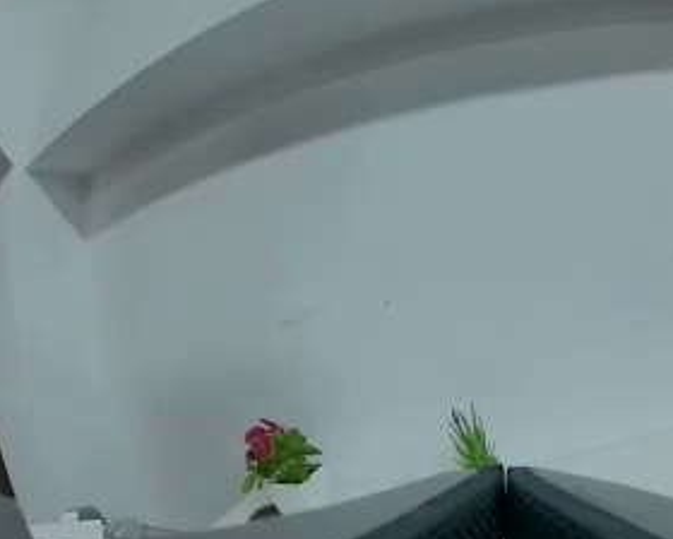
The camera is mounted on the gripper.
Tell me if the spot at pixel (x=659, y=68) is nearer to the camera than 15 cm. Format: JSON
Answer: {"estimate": false}
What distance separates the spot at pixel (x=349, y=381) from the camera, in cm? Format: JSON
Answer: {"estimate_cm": 58.8}
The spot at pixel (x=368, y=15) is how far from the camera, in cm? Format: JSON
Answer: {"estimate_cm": 53.5}
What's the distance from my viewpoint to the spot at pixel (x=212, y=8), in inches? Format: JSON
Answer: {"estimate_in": 21.4}
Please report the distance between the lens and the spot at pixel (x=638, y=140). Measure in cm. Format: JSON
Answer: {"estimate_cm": 39.2}
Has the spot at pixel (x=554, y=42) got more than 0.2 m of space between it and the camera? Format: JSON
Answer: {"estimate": true}
